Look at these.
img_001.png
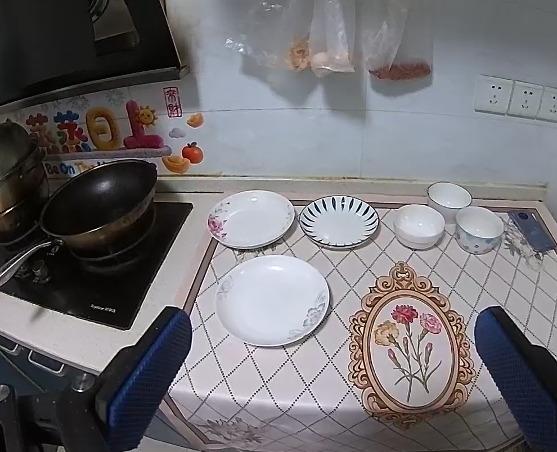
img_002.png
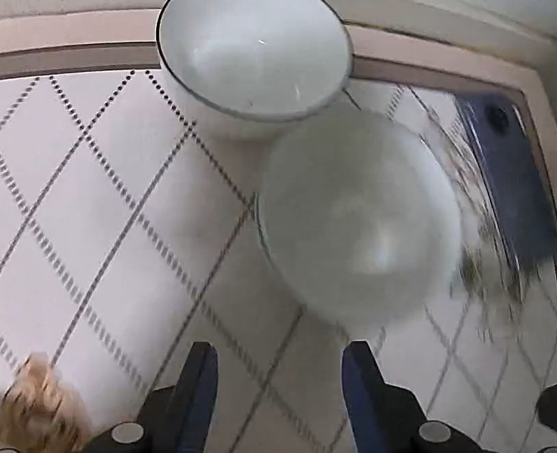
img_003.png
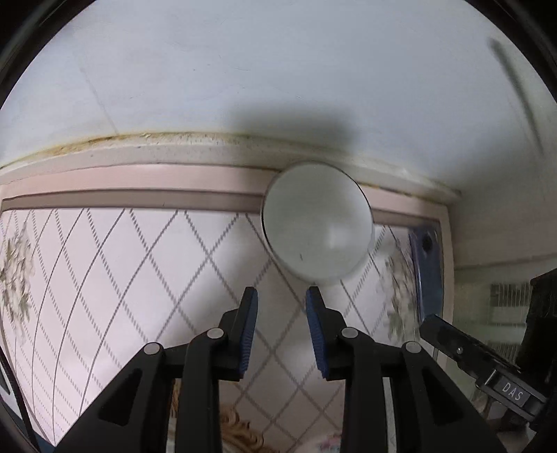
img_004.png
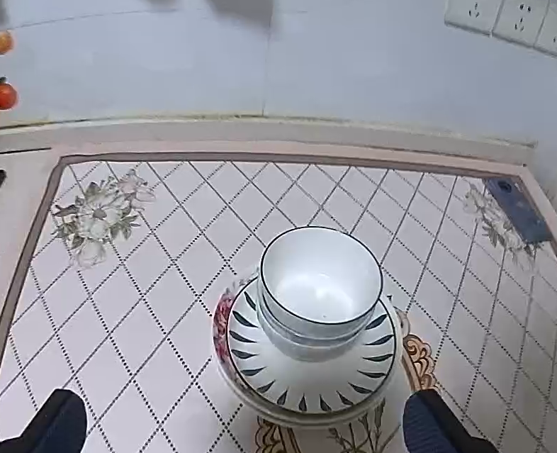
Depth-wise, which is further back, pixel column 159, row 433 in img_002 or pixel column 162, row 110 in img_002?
Pixel column 162, row 110 in img_002 is further away.

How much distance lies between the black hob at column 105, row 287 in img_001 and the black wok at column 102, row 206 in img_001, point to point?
Roughly 9.3 inches in a straight line.

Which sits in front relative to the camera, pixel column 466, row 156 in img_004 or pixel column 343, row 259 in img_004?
Going with pixel column 343, row 259 in img_004.

